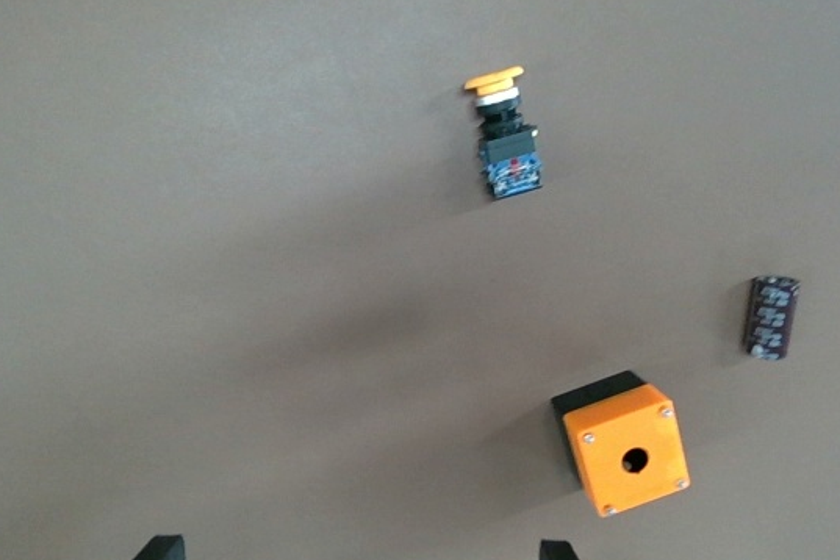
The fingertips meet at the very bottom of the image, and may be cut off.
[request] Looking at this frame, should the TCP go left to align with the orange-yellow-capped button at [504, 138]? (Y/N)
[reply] N
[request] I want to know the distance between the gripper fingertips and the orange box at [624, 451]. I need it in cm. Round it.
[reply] 33 cm
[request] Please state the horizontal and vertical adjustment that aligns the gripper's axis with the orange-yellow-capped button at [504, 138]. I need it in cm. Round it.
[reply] right 8 cm, up 16 cm
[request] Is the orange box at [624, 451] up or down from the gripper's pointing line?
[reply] down
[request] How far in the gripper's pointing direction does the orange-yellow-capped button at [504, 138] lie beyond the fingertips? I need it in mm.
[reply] 254 mm
